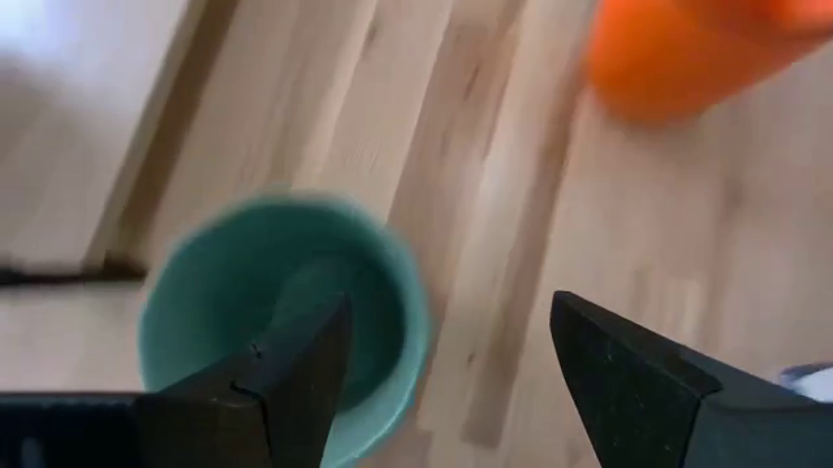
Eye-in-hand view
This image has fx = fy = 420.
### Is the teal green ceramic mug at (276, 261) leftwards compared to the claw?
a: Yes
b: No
a: Yes

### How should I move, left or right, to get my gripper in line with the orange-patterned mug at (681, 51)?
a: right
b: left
a: right

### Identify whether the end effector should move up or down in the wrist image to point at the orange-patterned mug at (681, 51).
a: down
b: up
b: up

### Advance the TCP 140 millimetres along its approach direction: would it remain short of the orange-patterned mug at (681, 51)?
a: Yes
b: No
b: No

